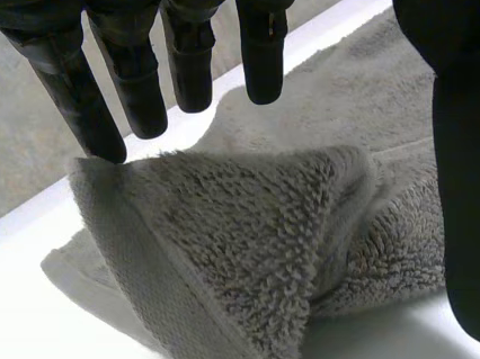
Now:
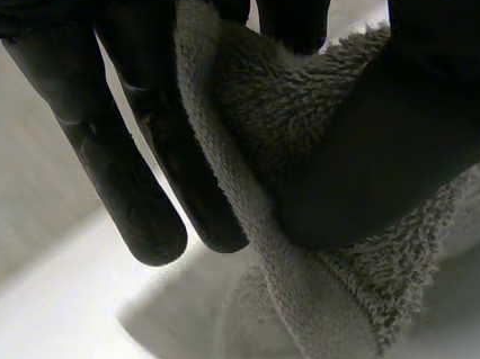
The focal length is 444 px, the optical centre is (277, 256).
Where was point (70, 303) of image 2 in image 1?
[8, 262]
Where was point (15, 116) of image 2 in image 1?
out of view
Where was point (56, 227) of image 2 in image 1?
[10, 193]
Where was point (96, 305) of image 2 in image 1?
[32, 262]
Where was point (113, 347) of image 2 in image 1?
[36, 298]
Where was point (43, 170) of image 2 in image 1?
out of view
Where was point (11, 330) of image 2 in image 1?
out of view
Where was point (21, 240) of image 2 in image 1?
out of view
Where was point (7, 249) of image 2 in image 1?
out of view
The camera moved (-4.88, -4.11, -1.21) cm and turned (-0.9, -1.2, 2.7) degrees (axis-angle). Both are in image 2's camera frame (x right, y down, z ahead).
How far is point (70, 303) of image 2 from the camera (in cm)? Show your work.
Match in image 1: (8, 262)
Lens distortion: small
Without the rotation = (8, 262) rotated by (0.9, 1.2, -2.7) degrees = (21, 267)
Disparity in x = 21 - 70 = -49 px
Pixels from centre = 21 - 277 = -256 px
Depth = (focal length × move right - pixels from centre × move ahead) / disparity = (444 × (-4.88) - (-256) × (-1.21)) / (-49) = (-2166.72 - 309.76) / (-49) = -2476.48 / (-49) = 50.5 cm
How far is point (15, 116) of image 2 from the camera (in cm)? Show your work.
Match in image 1: out of view, so can't triangulate
Depth ≈ 58.3 cm
